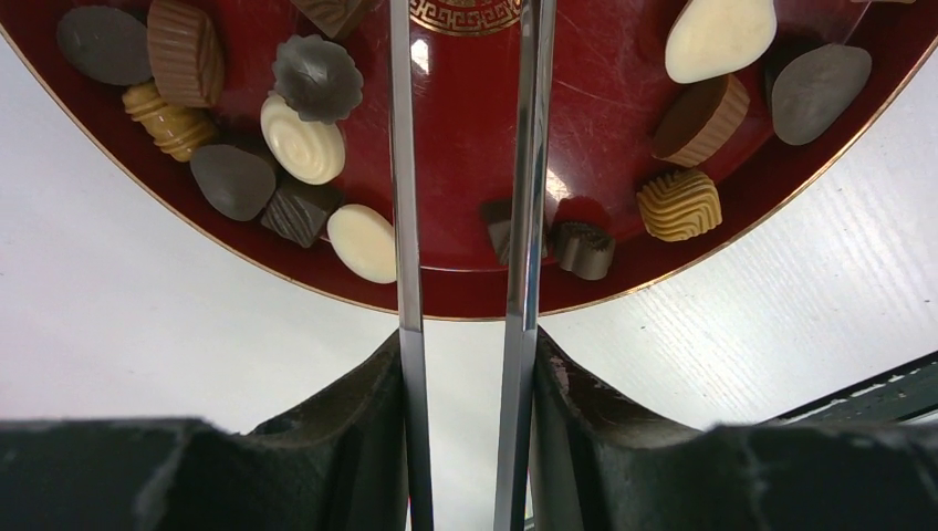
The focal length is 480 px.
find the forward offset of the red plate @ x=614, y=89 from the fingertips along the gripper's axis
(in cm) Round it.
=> 9 centimeters.
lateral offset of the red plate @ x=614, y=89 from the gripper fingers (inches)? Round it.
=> It comes to 2 inches right.
